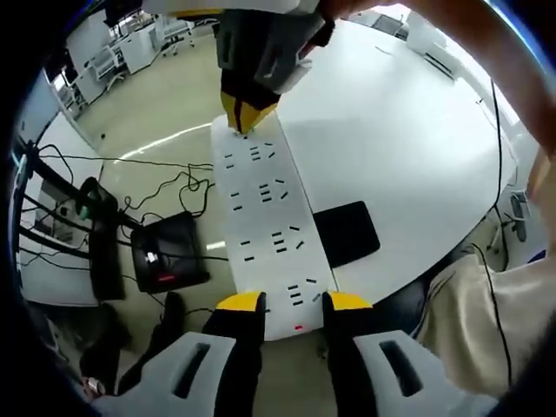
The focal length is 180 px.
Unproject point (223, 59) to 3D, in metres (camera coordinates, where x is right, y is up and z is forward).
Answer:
(-0.052, 0.116, 0.100)

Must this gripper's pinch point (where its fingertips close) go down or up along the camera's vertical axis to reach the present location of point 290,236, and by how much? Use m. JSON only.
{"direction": "up", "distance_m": 0.028}

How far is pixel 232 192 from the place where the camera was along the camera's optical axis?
15.0 cm

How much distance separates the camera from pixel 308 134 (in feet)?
0.633

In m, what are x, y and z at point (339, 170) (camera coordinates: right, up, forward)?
(0.050, 0.038, 0.179)

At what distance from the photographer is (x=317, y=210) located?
0.162 meters

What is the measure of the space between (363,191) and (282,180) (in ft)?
0.273

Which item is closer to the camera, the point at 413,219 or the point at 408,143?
the point at 413,219

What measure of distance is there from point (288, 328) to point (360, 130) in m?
0.228

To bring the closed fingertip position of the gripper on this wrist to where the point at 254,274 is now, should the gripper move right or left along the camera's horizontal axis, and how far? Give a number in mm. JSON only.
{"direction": "left", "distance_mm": 25}

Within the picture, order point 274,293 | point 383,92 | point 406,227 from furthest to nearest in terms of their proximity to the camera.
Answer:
1. point 383,92
2. point 406,227
3. point 274,293

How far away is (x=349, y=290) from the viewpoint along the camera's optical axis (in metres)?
0.140

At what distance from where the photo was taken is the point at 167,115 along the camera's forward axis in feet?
3.766

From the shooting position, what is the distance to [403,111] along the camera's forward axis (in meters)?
0.246

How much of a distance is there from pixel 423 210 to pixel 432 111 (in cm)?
29.4

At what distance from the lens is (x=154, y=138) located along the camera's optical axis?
1054 millimetres

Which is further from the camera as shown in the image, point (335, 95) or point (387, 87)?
point (387, 87)

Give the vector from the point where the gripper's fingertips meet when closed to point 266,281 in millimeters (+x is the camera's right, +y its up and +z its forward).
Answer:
(-16, -4, 3)

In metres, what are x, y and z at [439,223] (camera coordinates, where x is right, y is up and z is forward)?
(0.186, -0.020, 0.173)

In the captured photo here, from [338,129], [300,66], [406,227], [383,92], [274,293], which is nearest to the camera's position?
[300,66]

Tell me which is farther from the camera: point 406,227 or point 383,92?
point 383,92

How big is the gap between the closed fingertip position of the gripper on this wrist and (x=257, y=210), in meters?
0.057

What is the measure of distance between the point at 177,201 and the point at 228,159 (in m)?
0.956

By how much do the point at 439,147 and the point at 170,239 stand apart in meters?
1.060

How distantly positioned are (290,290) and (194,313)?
0.917 meters

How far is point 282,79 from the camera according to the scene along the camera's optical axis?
0.099m

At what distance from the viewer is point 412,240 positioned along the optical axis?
0.161 meters
